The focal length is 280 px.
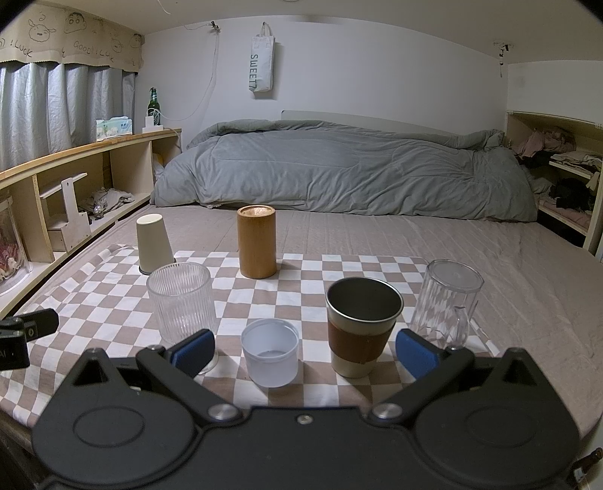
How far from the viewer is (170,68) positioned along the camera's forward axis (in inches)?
44.90

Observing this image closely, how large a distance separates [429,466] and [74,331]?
49.3cm

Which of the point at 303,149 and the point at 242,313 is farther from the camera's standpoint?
the point at 303,149

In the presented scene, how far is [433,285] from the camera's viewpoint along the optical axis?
285 mm

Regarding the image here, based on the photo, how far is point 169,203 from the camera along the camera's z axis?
1047 millimetres

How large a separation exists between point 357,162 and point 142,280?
0.984 m

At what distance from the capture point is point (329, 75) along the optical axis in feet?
4.034

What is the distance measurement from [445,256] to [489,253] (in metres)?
0.203

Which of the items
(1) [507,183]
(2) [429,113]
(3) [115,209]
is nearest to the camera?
(3) [115,209]

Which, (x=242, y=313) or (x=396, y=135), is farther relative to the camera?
(x=396, y=135)

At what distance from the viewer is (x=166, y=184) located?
102.2cm

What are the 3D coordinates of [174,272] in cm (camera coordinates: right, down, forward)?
(-15.1, 1.3, 29.2)

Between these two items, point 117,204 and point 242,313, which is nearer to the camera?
point 242,313

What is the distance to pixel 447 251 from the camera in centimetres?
82.8

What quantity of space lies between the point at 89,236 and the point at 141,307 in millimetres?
532

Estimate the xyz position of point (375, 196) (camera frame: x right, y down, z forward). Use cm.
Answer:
(27.9, -26.9, 112.3)

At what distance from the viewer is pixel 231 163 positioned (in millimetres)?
1077

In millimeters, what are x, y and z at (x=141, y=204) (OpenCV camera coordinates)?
(-726, -249, 1054)

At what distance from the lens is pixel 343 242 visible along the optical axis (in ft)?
2.826

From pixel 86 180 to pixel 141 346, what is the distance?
1.022 m

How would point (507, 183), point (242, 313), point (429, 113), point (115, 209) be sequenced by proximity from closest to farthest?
point (242, 313) < point (115, 209) < point (507, 183) < point (429, 113)

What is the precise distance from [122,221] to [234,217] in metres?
0.443

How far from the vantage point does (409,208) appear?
3.700ft
